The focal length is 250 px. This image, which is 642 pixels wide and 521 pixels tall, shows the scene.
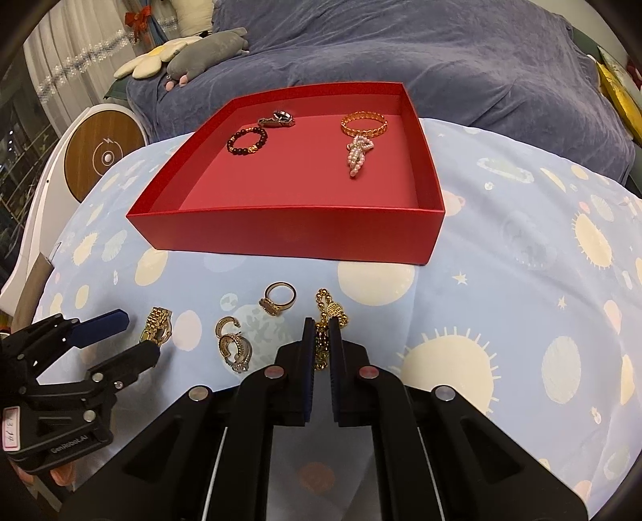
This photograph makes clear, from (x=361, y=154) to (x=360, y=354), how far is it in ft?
0.57

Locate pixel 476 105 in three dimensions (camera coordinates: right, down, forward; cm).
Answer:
(44.6, -44.6, 49.9)

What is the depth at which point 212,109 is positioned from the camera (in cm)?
74.5

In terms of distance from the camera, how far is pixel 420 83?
52.2cm

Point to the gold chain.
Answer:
(321, 341)

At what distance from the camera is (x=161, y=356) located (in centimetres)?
14.2

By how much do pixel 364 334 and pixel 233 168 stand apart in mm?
225

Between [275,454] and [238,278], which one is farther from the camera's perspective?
[238,278]

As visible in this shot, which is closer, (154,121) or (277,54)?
(277,54)

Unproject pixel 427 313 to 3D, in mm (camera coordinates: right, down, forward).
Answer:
(64, 32, 136)

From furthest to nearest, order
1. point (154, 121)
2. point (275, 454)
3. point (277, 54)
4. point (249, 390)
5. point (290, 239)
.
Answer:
1. point (154, 121)
2. point (277, 54)
3. point (290, 239)
4. point (275, 454)
5. point (249, 390)

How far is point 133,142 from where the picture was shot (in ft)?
2.61

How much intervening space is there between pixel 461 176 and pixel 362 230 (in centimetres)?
13.4

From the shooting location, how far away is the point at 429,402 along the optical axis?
0.06 m

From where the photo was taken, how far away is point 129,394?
12.5cm

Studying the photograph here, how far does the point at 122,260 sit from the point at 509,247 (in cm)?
36.4

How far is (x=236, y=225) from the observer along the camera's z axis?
0.15 m

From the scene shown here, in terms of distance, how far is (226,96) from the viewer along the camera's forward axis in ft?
2.31
